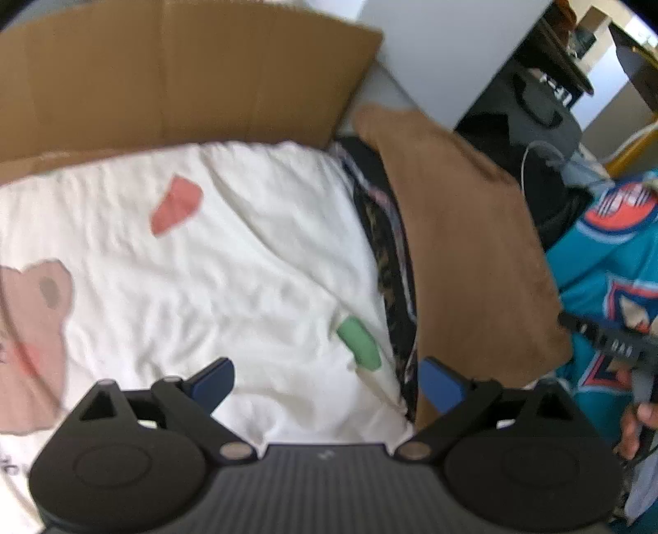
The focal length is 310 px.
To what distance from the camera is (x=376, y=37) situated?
0.23 metres

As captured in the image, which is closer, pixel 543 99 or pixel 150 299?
pixel 150 299

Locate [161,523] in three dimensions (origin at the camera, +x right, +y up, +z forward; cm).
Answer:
(-2.8, -3.9, 3.4)

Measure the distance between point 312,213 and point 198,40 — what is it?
0.22 metres

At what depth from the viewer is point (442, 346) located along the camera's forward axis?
0.730ft

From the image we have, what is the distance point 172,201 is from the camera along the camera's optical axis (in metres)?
0.27

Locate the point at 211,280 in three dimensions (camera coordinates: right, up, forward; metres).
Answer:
(-0.100, 0.007, 0.253)

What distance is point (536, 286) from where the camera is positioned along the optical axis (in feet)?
1.03

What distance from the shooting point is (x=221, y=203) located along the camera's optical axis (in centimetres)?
28.7

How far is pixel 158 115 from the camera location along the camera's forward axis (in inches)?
10.38

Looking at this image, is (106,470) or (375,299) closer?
(106,470)

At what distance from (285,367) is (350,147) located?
22.5 centimetres

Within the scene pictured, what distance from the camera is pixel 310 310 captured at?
26.8 centimetres

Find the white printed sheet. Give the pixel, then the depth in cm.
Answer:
(230, 254), 26.9 cm

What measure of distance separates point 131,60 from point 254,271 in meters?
0.26

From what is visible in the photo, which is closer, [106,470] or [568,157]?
[106,470]

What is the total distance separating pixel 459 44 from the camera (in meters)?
0.27

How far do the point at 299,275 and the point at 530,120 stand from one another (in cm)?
70.2
